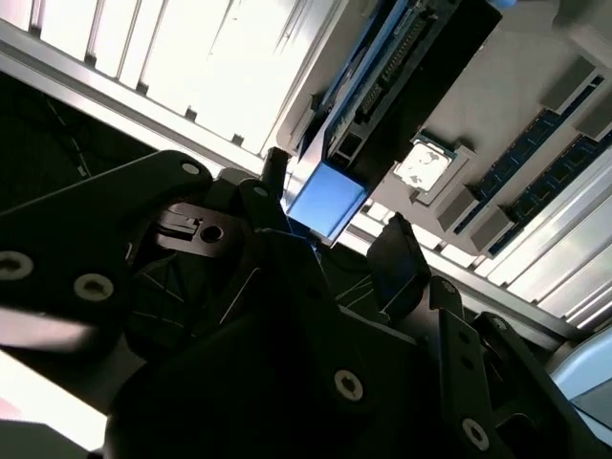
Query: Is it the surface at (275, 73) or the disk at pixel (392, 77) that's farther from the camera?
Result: the surface at (275, 73)
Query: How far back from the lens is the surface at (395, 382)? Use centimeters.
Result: 8 cm
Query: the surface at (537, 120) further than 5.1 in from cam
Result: yes
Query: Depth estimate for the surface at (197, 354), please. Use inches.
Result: 3 in
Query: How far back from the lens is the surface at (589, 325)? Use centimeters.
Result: 38 cm
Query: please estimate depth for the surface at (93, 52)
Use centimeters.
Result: 27 cm
